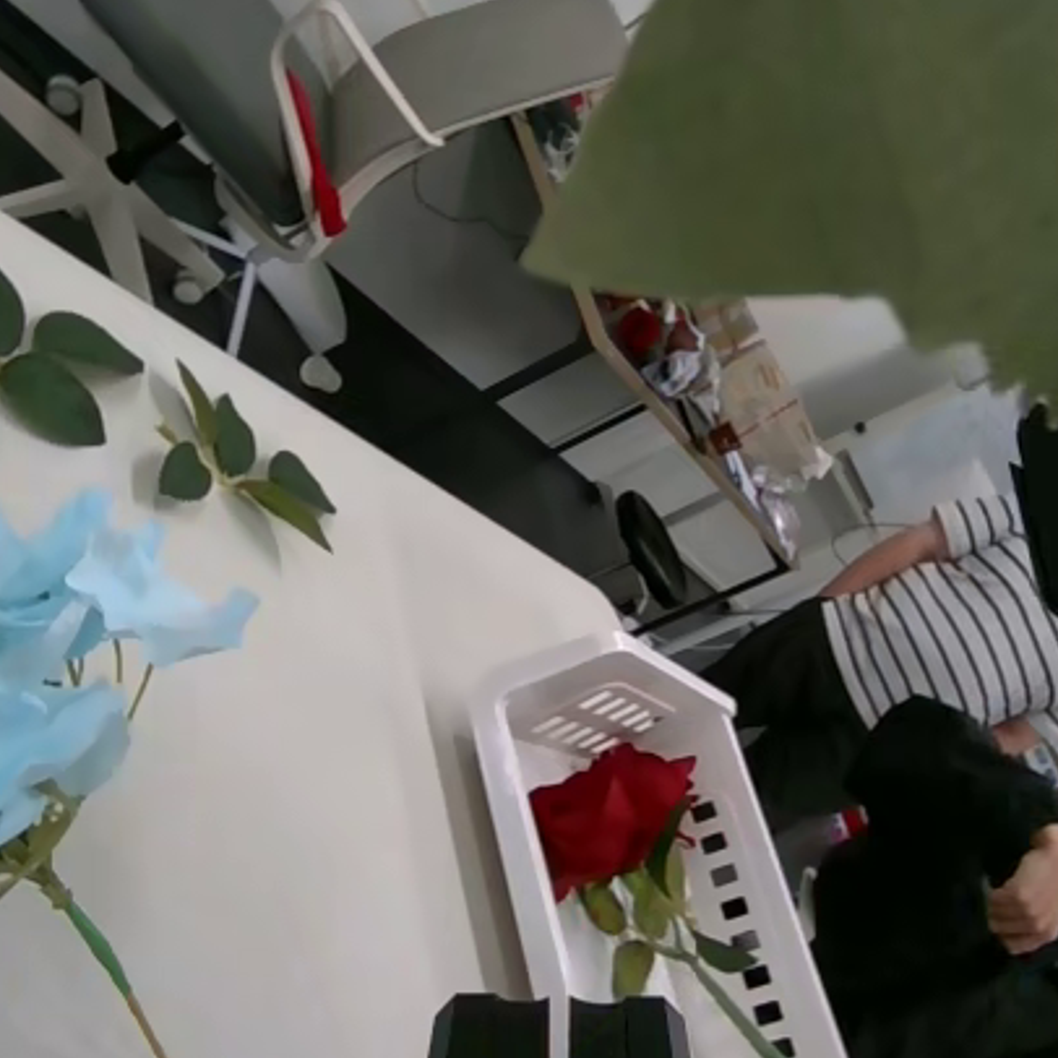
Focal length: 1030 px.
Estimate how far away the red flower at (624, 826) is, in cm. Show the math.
Real size ≈ 7.4 cm
Opposite edges: (597, 759), (640, 866)
Size in pixels = sqrt((640 - 597)^2 + (866 - 759)^2) = 115 px
Distance = focal length * real size / size in pixels = 1030 * 7.4 / 115 = 66.3 cm
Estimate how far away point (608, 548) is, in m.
3.95
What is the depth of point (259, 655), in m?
0.50
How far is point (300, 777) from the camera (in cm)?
49.0
